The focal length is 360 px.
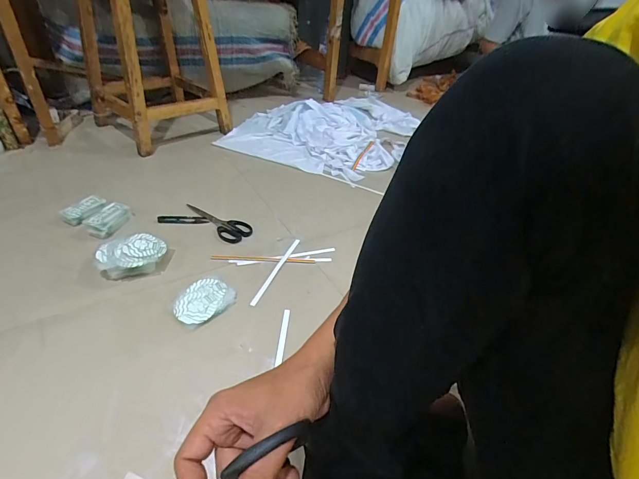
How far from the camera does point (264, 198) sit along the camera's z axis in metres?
0.942

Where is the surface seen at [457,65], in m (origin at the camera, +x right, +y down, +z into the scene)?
(0.882, -1.116, 2.334)

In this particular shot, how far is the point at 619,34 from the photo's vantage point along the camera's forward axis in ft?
0.710

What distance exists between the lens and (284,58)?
136.0cm

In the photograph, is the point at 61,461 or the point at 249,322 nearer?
the point at 61,461

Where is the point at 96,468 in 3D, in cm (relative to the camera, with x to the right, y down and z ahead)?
(-28.1, 29.0, 45.9)

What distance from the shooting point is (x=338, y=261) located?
0.805 metres

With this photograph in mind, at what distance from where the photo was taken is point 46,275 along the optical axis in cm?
67.3

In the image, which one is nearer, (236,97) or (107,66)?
(107,66)

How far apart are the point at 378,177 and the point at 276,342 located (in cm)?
68.0

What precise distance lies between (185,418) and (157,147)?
77.4 cm

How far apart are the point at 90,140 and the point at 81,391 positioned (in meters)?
0.766

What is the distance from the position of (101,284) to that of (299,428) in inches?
21.94

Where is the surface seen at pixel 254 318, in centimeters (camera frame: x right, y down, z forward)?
(-11.8, 14.5, 66.5)

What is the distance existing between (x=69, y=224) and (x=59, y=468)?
50.1 cm

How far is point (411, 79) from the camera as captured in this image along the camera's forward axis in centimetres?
223.6

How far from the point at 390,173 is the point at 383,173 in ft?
0.079

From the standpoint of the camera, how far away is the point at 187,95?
1.184m

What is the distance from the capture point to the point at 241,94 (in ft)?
4.508

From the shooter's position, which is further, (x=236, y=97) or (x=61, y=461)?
(x=236, y=97)

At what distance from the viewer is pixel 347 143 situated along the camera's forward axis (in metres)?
1.230

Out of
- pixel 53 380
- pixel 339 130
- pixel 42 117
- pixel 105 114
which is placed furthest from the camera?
pixel 339 130

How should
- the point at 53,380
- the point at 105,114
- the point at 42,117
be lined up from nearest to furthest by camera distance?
the point at 53,380
the point at 42,117
the point at 105,114
